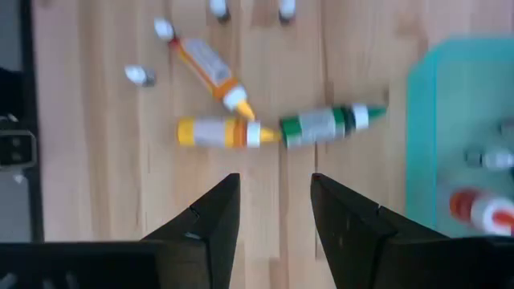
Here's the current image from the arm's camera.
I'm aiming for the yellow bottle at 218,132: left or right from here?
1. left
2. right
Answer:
1
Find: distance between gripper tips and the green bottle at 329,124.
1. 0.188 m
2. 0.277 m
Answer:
1
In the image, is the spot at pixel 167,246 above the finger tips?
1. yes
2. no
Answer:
2
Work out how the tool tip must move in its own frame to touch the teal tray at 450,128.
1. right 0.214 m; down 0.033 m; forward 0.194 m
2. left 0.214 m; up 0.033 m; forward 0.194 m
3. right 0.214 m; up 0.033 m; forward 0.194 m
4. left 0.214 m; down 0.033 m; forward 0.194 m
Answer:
1
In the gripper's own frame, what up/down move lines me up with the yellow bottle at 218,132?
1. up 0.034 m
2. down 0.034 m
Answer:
2
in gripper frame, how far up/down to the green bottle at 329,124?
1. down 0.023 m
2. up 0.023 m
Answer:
1
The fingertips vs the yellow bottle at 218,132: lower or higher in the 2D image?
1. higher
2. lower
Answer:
2
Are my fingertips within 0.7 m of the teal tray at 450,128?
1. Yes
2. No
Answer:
1
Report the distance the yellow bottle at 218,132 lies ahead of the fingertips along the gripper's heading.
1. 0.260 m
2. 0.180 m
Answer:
2
